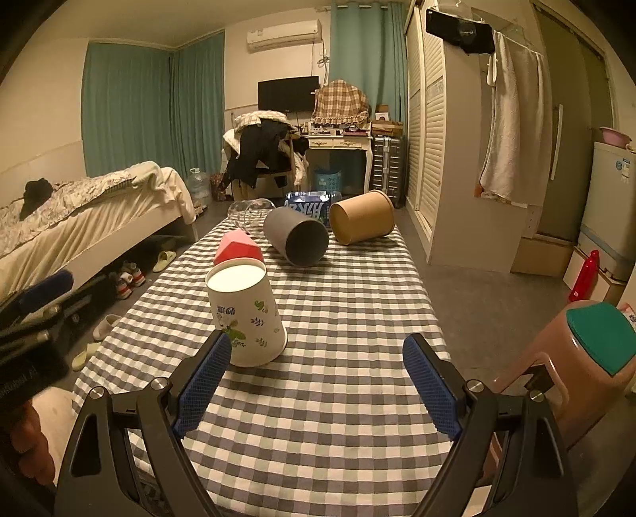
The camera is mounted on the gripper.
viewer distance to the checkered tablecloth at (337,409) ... 7 in
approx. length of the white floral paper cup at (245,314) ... 4 in
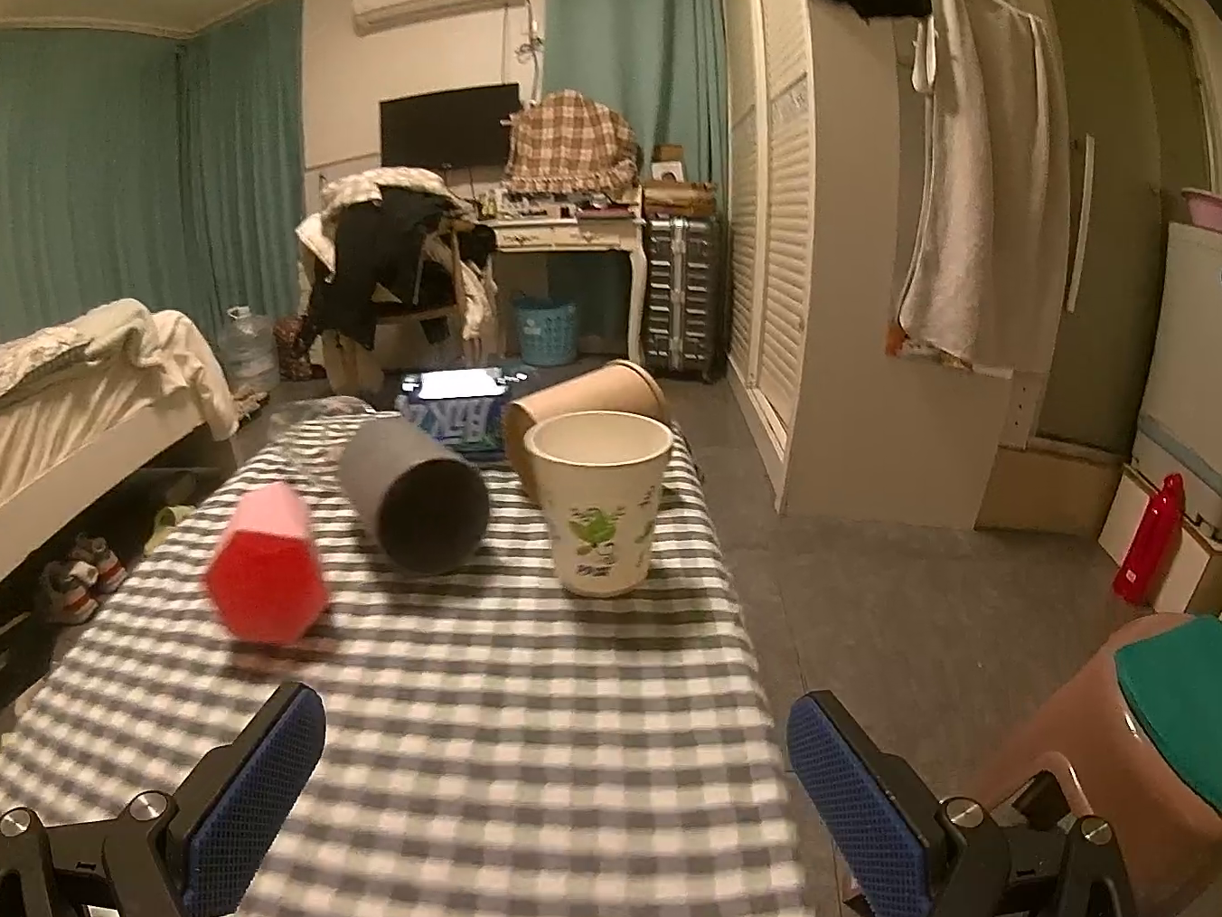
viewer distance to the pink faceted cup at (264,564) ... 9 in
